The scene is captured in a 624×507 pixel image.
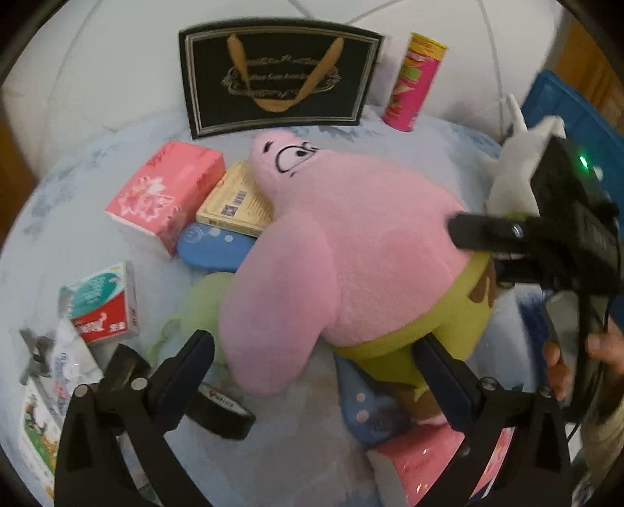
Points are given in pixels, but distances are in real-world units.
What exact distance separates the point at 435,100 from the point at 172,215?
25.16 inches

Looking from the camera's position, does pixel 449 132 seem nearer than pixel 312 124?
No

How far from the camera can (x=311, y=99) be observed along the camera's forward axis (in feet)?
0.978

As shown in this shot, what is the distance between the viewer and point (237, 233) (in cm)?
20.7

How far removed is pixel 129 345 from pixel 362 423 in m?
0.204

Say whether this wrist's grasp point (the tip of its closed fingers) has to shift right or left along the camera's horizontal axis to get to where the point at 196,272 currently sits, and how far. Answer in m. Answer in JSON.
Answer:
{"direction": "left", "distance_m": 0.104}

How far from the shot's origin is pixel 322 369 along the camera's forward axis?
0.173 m

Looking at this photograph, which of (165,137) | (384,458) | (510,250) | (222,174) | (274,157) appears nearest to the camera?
(510,250)

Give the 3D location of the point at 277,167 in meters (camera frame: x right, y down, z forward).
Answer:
(-0.028, -0.074, 0.179)

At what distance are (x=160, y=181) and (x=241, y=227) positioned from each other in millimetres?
92

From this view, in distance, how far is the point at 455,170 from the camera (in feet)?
1.161

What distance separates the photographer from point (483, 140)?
0.491 m

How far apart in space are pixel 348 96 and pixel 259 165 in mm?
234

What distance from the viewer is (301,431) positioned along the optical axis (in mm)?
147

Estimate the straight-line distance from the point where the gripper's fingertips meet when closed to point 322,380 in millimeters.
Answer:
69

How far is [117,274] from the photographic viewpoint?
16.5 cm

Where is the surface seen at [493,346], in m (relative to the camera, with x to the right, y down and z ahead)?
(0.200, 0.093, 0.197)

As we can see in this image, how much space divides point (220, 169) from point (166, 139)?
7.15 inches

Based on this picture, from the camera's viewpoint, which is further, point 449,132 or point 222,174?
point 449,132

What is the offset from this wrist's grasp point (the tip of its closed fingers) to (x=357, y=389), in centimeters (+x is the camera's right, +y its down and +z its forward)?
(3.5, 6.4, 3.5)

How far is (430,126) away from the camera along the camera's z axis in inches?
17.09

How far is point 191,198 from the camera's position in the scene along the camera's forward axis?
0.634 feet

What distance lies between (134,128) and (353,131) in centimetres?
41.5

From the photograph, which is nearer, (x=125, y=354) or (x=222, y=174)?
(x=125, y=354)

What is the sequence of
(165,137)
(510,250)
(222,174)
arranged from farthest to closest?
(165,137), (222,174), (510,250)

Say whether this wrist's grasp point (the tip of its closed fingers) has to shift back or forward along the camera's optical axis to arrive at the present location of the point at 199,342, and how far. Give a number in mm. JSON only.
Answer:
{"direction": "back", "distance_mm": 37}

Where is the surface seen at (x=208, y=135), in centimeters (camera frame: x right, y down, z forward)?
(-15.5, -18.7, 29.9)
